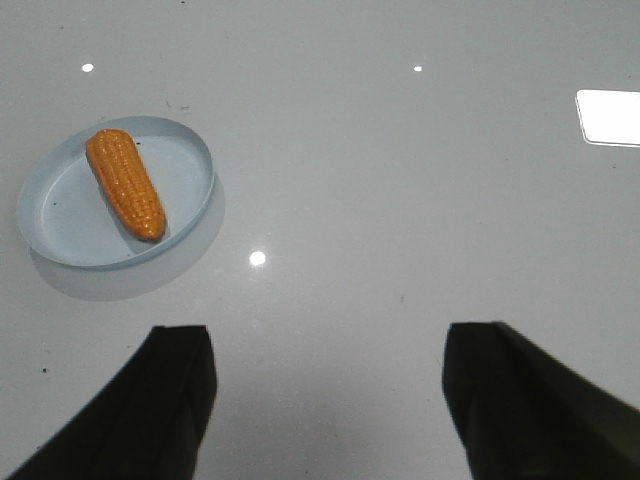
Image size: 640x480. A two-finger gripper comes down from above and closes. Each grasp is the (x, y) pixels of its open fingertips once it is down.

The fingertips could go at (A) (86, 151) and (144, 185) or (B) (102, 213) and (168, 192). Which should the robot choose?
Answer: B

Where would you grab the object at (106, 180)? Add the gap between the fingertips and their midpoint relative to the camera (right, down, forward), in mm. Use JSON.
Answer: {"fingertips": [[98, 208], [164, 182]], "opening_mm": 64, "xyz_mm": [-175, -32, 469]}

